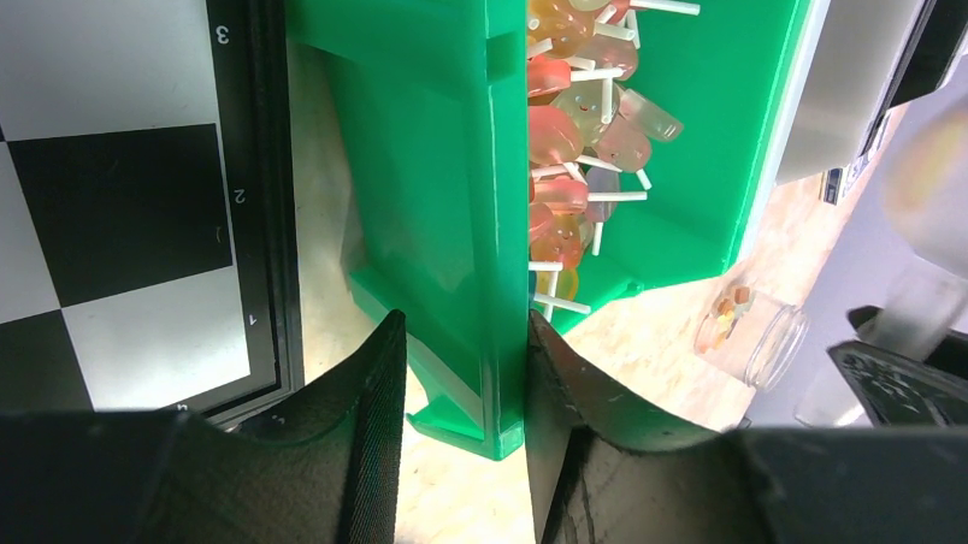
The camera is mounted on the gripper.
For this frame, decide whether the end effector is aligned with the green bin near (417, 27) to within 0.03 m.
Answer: No.
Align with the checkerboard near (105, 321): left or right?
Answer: Left.
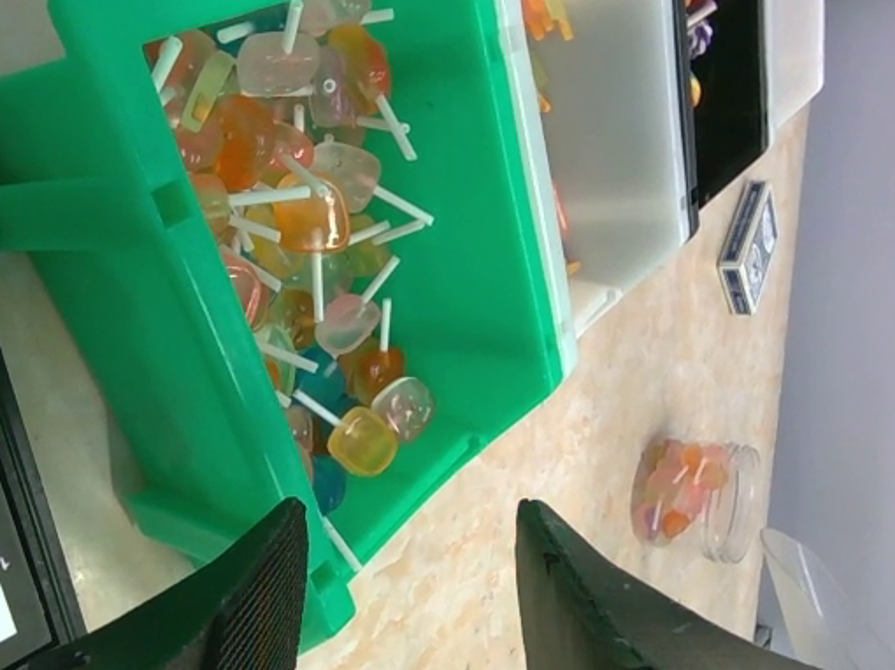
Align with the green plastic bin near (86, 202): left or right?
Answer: Left.
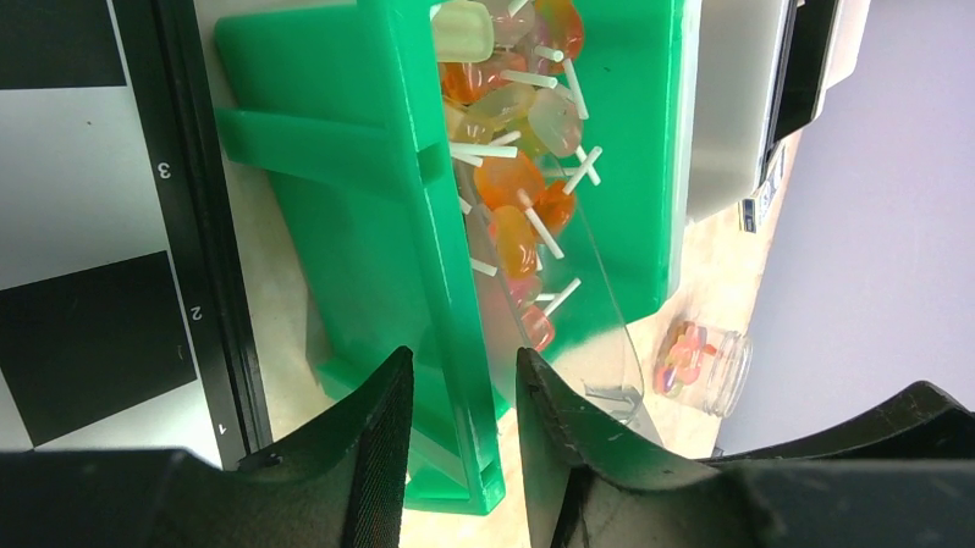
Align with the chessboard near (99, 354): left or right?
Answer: Left.
